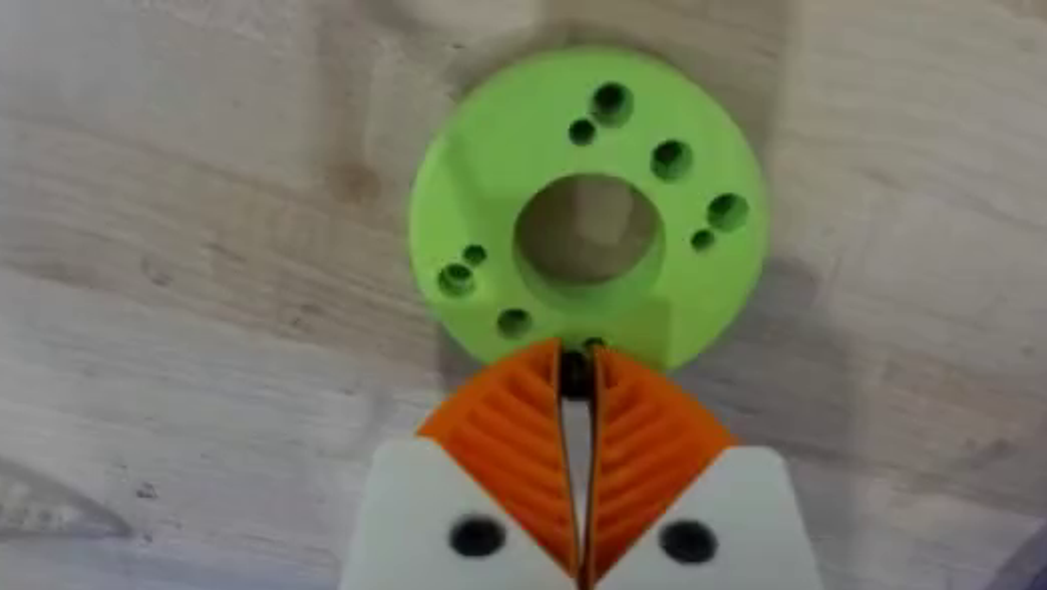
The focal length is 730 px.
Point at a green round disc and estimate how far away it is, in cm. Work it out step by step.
Position in the image: (590, 111)
Opposite edges: (412, 200), (765, 213)
Size in pixels = √((765 − 412)² + (213 − 200)²) = 353 px
True size ≈ 9.1 cm
Distance = focal length × true size / size in pixels = 730 × 9.1 / 353 = 18.8 cm
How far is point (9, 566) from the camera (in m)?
0.260
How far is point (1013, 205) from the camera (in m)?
0.201
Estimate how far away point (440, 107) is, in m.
0.185
